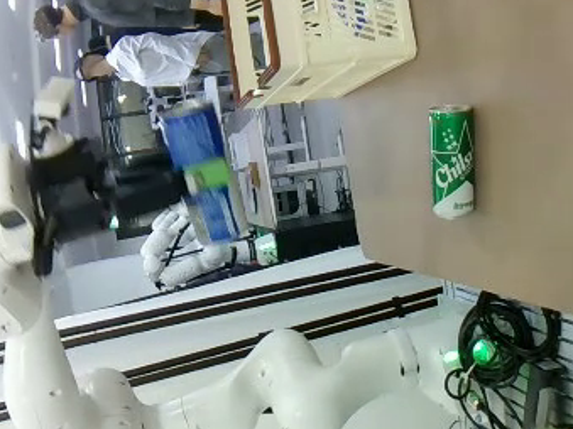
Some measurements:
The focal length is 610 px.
How much does the green can located at (450, 161) measure along its longest side?

Roughly 13.4 cm at its longest.

Not the length, the width: how wide is the green can located at (450, 161)?

Around 5.3 cm, I'd say.

How far are the basket located at (330, 0) and the green can located at (450, 161) from each other?

The distance is about 27.7 cm.

depth from camera for the green can located at (450, 161)

71.1 cm or so.

